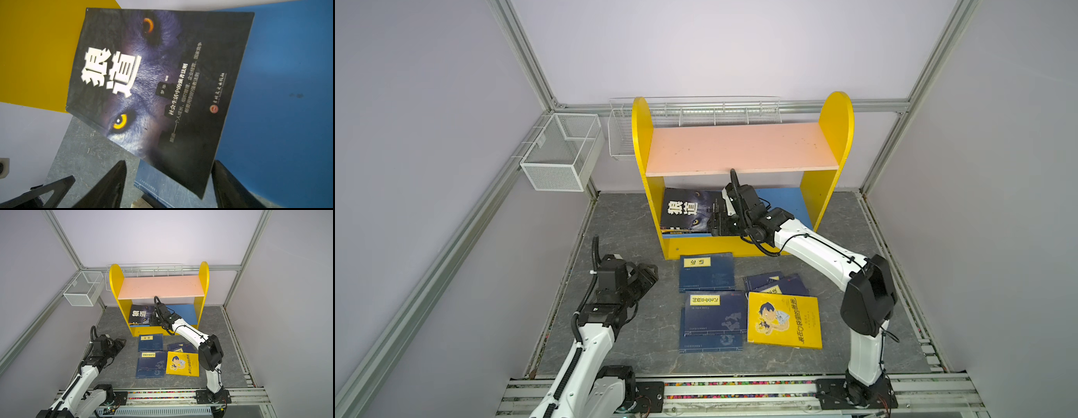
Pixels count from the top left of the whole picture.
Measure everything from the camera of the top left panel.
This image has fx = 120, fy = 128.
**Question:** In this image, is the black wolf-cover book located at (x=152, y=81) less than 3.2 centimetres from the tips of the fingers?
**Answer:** No.

